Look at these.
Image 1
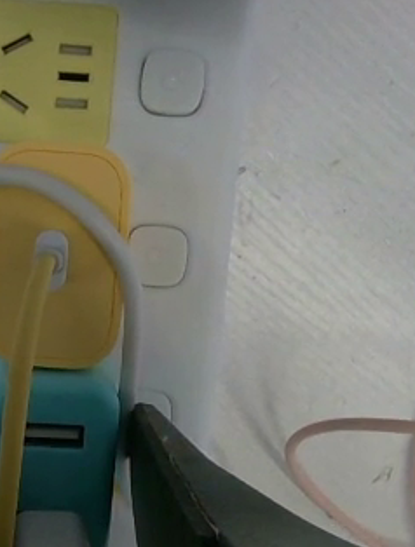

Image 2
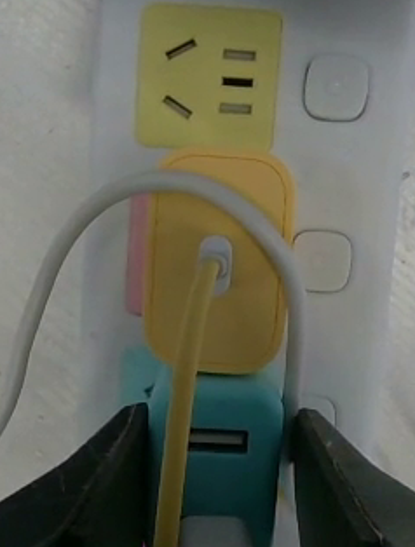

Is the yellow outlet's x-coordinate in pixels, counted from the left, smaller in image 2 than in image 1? no
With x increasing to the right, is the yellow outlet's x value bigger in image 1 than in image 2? no
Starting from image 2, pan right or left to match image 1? right
